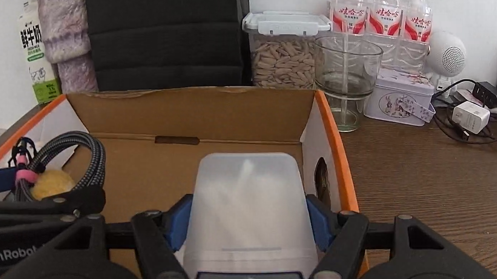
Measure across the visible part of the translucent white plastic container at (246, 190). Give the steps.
True span ≈ 5.0 cm
Edge pixels: (190, 217), (309, 214)
Span in the image = √((309 − 190)² + (217 − 214)²) = 119 px
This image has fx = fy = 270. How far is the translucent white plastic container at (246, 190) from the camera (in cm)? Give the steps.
Distance = focal length × true span / span in the image = 270 × 5.0 / 119 = 11.3 cm
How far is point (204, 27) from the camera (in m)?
0.34
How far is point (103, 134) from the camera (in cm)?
32.5
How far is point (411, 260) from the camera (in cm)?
5.6
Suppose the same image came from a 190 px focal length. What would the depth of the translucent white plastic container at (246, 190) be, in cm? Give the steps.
Distance = focal length × true span / span in the image = 190 × 5.0 / 119 = 8.0 cm
